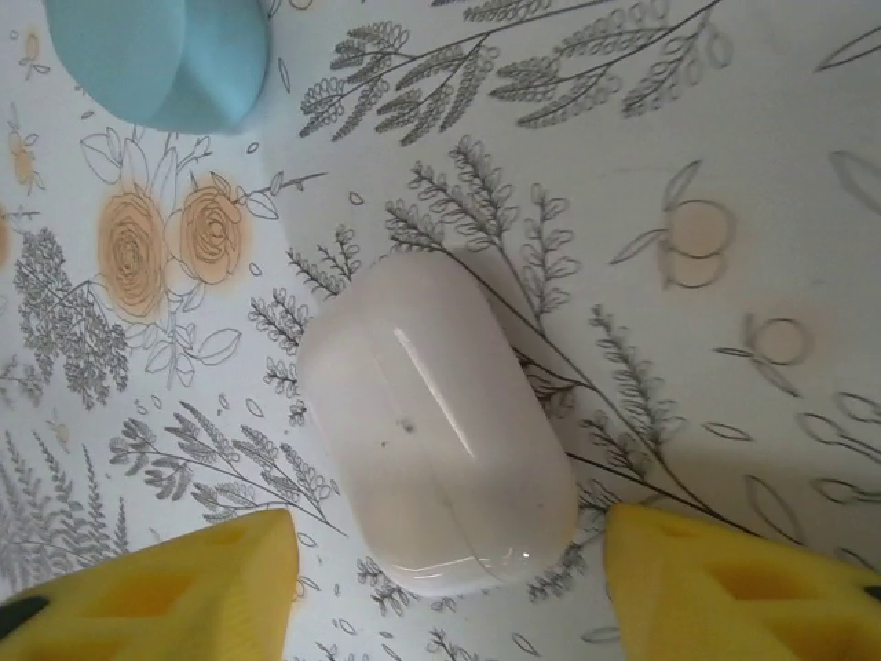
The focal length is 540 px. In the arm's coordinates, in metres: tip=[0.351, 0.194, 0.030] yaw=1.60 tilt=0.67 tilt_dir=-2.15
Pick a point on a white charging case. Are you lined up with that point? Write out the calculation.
White charging case: at (434, 434)
Where the gripper would land if it went straight down: (451, 534)
Offset right in the picture ≈ 0.001 m
Offset up in the picture ≈ 0.019 m
Picture right, in the arm's axes = (cos(yaw), sin(yaw)) = (cos(1.60), sin(1.60)) = (-0.029, 1.000)
Picture up, in the arm's axes = (-sin(yaw), cos(yaw)) = (-1.000, -0.029)
Move = offset right × picture right + offset up × picture up = 0.001 × (-0.029, 1.000) + 0.019 × (-1.000, -0.029) = (-0.019, 0.000) m
Goal = tip + move = (0.351, 0.194) + (-0.019, 0.000) = (0.332, 0.194) m
Distance to move = √((-0.019)² + 0.000²) = 0.019 m
Lined up (within 0.02 m)? 0.019 < 0.02, so yes
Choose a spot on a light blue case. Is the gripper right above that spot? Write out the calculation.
Light blue case: at (157, 55)
Where the gripper would land if it went straight down: (451, 534)
Offset right in the picture ≈ -0.061 m
Offset up in the picture ≈ 0.091 m
Picture right, in the arm's axes = (cos(yaw), sin(yaw)) = (cos(1.60), sin(1.60)) = (-0.029, 1.000)
Picture up, in the arm's axes = (-sin(yaw), cos(yaw)) = (-1.000, -0.029)
Move = offset right × picture right + offset up × picture up = -0.061 × (-0.029, 1.000) + 0.091 × (-1.000, -0.029) = (-0.089, -0.064) m
Goal = tip + move = (0.351, 0.194) + (-0.089, -0.064) = (0.262, 0.130) m
Distance to move = √((-0.089)² + (-0.064)²) = 0.110 m
Lined up (within 0.02 m)? 0.110 ≥ 0.02, so no
